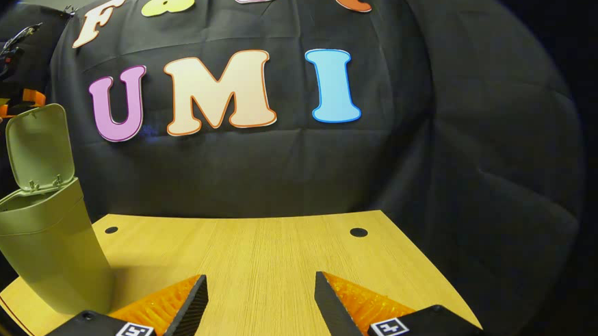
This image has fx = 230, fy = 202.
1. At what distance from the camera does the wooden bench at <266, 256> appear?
I'd say 0.524 meters.
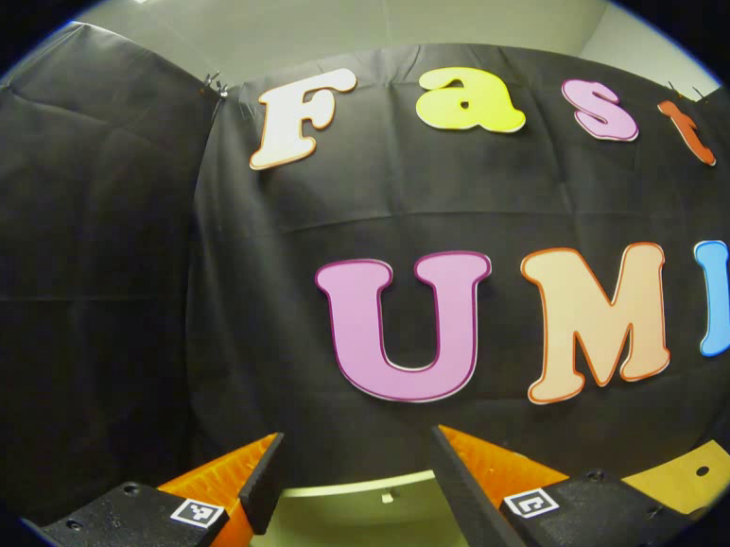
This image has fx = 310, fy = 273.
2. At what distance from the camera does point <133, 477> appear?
I'd say 0.323 meters.
